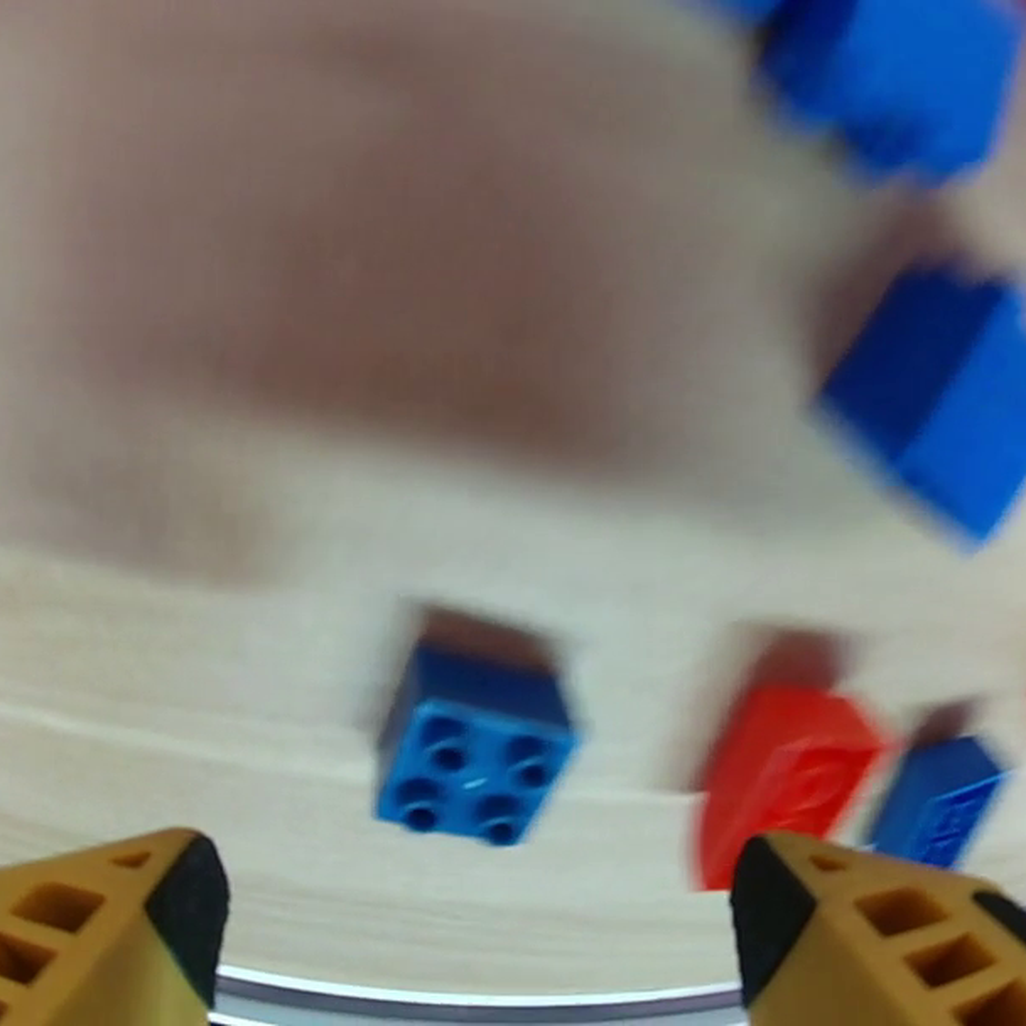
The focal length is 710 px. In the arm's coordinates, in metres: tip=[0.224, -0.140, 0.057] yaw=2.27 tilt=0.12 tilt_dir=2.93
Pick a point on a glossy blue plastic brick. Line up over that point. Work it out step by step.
Glossy blue plastic brick: at (478, 743)
Going straight down, the gripper lands at: (466, 727)
Error right in the image: about 0.002 m
Error up in the image: about -0.004 m
Image right, in the arm's axes = (cos(yaw), sin(yaw)) = (cos(2.27), sin(2.27)) = (-0.644, 0.765)
Image up, in the arm's axes = (-sin(yaw), cos(yaw)) = (-0.765, -0.644)
Move = error right * image right + error up * image up = 0.002 * (-0.644, 0.765) + (-0.004) * (-0.765, -0.644) = (0.002, 0.004) m
New position = tip + move = (0.224, -0.140) + (0.002, 0.004) = (0.226, -0.136) m
Length of the move = sqrt(0.002^2 + 0.004^2) = 0.004 m
Lined up before moving (within 0.02 m)? 0.004 < 0.02, so yes
